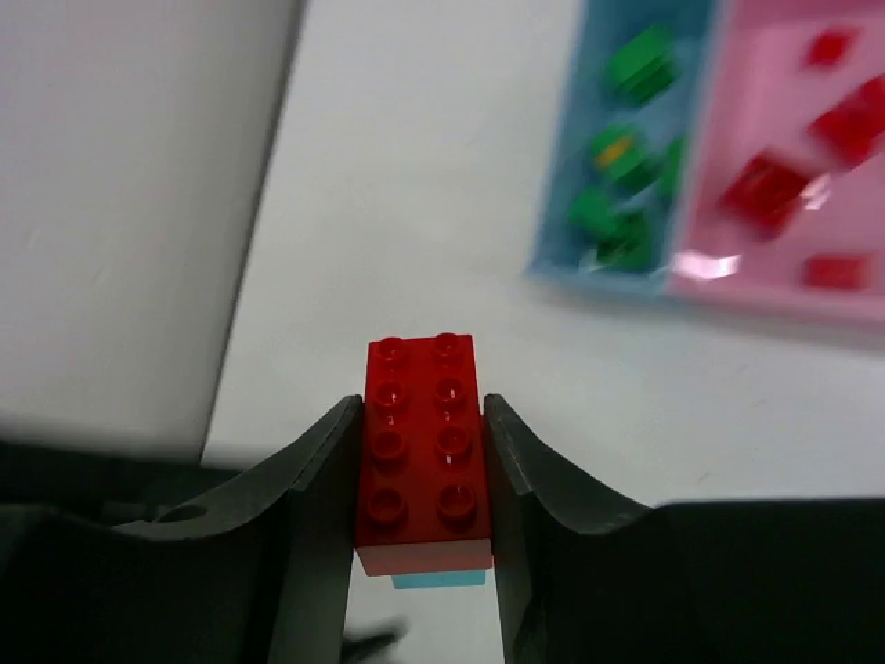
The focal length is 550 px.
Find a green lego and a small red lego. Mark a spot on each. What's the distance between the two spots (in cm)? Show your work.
Green lego: at (643, 69), depth ≈ 30.4 cm
Small red lego: at (827, 270), depth ≈ 26.8 cm
Difference in the image plane ≈ 14.0 cm
Depth difference = 30.4 - 26.8 = 3.6 cm
Distance = sqrt(difference in the image plane^2 + depth difference^2) = sqrt(14.0^2 + 3.6^2) = 14.5 cm
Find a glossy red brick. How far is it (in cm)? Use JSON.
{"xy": [422, 471], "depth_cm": 12.7}
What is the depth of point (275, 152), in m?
0.548
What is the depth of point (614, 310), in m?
0.337
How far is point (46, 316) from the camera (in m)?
0.504
